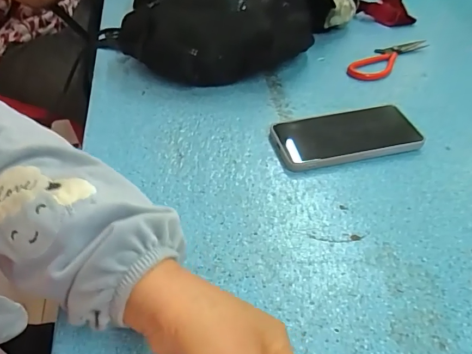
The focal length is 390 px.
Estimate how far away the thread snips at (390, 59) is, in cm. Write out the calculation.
Opposite edges: (352, 78), (424, 41)
True span across the view ~ 12.2 cm
Span in the image = sqrt((424 - 352)**2 + (78 - 41)**2) = 81 px
Depth = focal length * true span / span in the image = 390 * 12.2 / 81 = 58.7 cm
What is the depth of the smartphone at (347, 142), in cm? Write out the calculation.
Opposite edges: (275, 152), (415, 128)
True span across the view ~ 16.6 cm
Span in the image = sqrt((415 - 275)**2 + (152 - 128)**2) = 142 px
Depth = focal length * true span / span in the image = 390 * 16.6 / 142 = 45.6 cm
